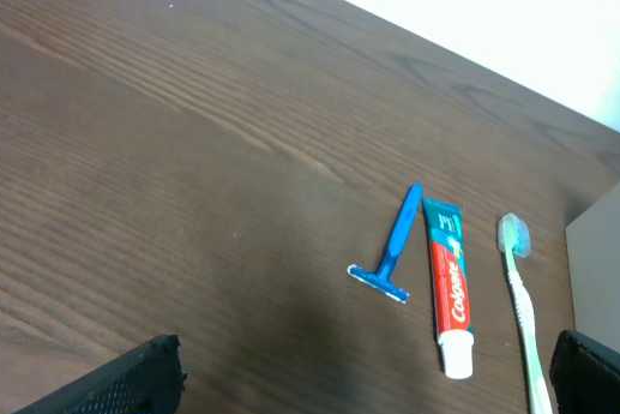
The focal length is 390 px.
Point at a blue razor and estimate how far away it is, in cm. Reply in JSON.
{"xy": [375, 280], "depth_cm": 26.1}
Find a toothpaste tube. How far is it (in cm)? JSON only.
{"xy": [443, 214], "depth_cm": 31.6}
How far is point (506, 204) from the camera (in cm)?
37.1
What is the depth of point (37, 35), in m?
0.307
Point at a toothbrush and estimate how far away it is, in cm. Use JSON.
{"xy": [515, 244], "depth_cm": 32.4}
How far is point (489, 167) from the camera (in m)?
0.402
